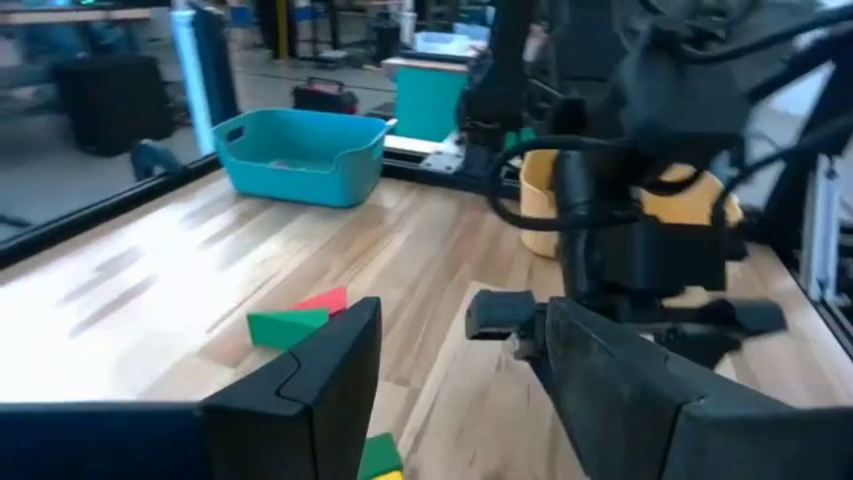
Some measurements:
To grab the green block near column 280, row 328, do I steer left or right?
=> left
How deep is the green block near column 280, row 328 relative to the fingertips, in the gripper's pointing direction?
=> 18.2 cm
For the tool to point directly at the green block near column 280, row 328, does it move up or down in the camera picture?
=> down
